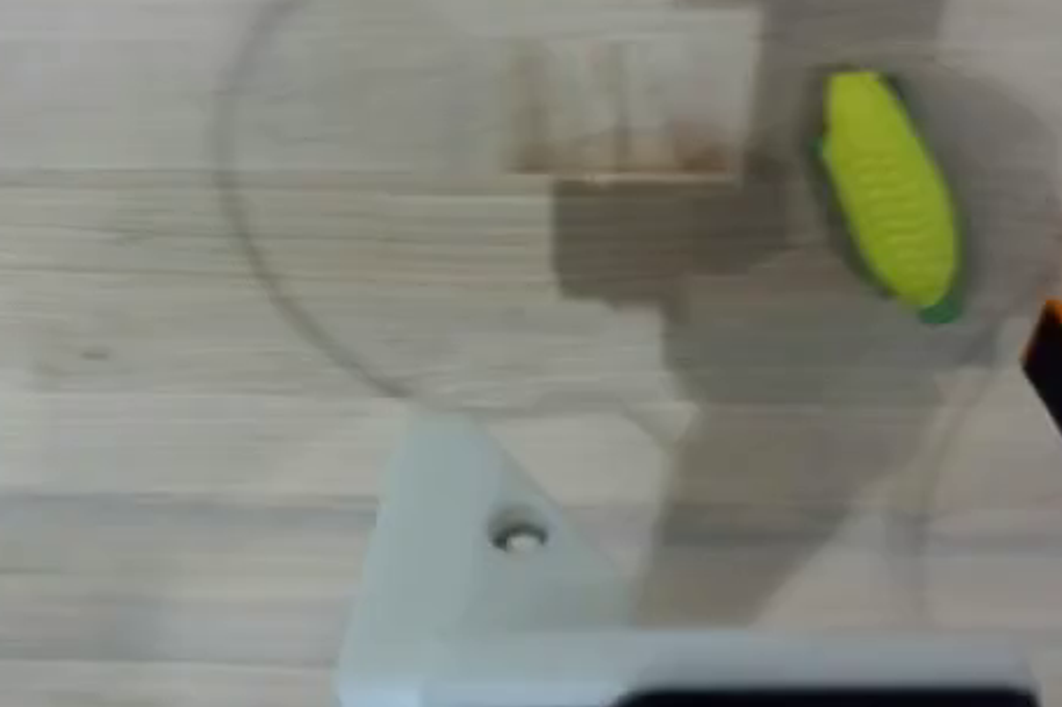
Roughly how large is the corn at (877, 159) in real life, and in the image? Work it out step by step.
Actual size ≈ 10.0 cm
Edges: (842, 70), (940, 321)
Size in the image = √((940 - 842)² + (321 - 70)²) = 269 px
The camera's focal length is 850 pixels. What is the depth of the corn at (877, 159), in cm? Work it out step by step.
Depth = focal length · actual size / size in the image = 850 · 10.0 / 269 = 31.6 cm
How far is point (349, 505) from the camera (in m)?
0.36
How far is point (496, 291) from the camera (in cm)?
33.3
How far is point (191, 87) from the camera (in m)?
0.32
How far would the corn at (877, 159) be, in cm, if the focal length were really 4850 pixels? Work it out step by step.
Depth = focal length · actual size / size in the image = 4850 · 10.0 / 269 = 180.3 cm
